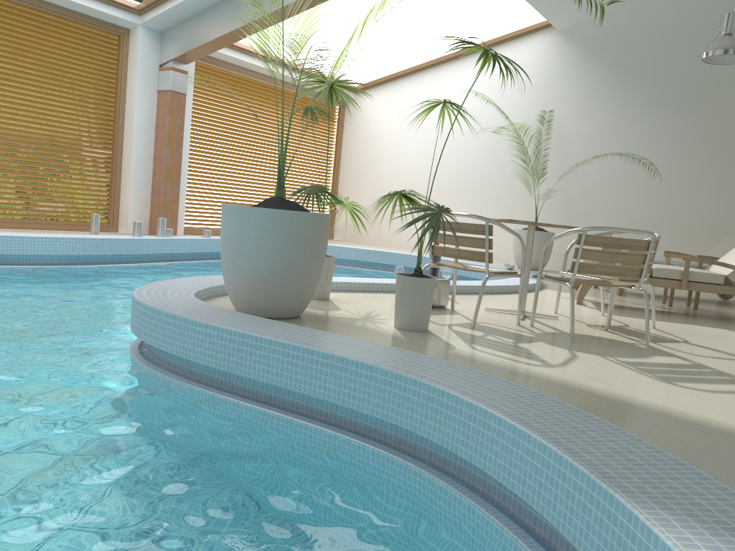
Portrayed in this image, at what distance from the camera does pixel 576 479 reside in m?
1.66

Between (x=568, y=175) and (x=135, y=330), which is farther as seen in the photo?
(x=568, y=175)

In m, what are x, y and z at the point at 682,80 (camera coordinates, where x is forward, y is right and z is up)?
(10.04, 4.98, 3.08)

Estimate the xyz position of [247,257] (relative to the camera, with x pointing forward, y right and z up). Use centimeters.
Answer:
(360, -68, 10)

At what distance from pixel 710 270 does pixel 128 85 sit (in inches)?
318

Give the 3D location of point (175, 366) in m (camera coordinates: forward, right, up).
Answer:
(3.37, -1.02, -0.48)

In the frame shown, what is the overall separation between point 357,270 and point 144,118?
3949mm

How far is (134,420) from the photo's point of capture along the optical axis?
2.60 m

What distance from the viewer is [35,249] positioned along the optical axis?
22.6ft

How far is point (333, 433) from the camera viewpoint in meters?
2.67

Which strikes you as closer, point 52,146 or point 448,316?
point 448,316

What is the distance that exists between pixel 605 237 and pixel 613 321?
1357 millimetres

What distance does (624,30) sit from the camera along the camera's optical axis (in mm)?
10522

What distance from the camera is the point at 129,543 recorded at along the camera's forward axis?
169 cm

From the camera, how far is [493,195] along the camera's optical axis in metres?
11.9

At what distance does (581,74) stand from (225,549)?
429 inches

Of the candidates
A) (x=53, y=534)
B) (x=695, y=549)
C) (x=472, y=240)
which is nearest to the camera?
(x=695, y=549)

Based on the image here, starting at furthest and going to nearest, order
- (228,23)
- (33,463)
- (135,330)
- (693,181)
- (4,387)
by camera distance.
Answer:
(693,181)
(228,23)
(135,330)
(4,387)
(33,463)

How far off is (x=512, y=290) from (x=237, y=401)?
4.17m

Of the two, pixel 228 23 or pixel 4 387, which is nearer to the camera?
pixel 4 387

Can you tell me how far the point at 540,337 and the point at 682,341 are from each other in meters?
1.19

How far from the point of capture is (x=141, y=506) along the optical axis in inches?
74.6

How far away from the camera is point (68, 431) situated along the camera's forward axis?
2.42 m
